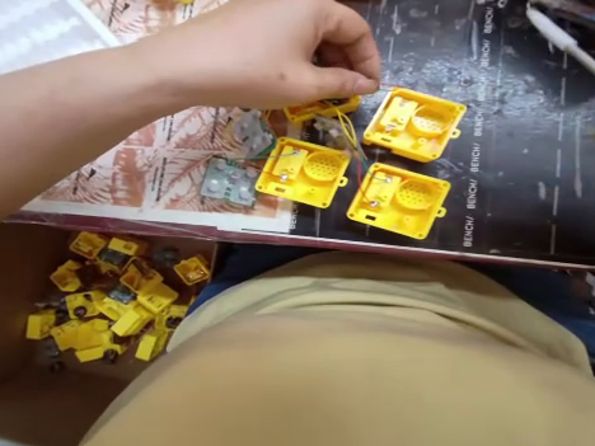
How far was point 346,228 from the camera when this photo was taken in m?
0.252

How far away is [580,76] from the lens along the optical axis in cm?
23.6

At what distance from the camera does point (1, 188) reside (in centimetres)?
14.6

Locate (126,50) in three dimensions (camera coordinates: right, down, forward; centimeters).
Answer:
(-6.2, -8.3, 13.2)

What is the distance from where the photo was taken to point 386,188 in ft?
0.764

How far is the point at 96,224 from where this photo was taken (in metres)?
0.265

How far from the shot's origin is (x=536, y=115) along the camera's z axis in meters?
0.238

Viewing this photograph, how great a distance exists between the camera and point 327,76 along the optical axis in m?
0.175

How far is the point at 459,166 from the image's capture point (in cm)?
24.4

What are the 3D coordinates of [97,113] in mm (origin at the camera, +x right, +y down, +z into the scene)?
(-71, -51, 133)

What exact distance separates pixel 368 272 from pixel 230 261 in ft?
0.569

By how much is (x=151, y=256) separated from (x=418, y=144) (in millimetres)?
498

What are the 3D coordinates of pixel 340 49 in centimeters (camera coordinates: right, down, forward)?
(2.2, -11.7, 19.0)

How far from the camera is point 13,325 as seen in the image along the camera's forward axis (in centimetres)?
59.3
